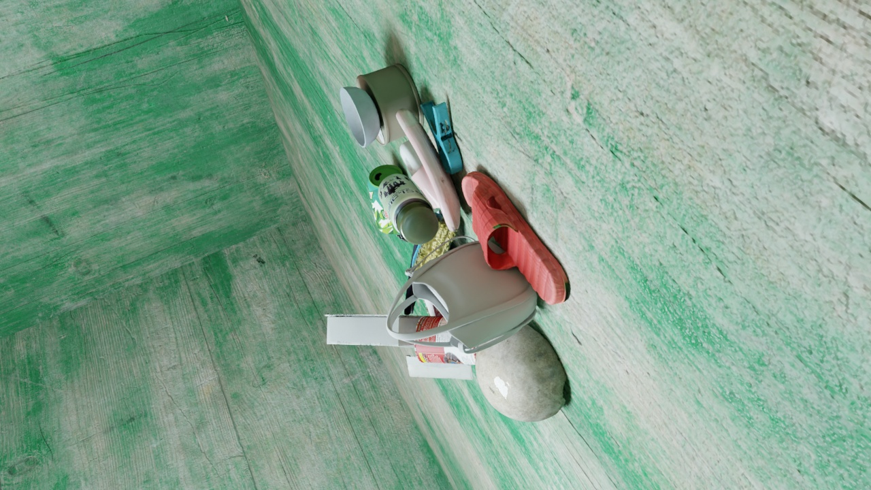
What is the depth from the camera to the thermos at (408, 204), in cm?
113.0
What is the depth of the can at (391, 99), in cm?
110.6
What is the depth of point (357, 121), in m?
1.05
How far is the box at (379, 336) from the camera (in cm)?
129.5
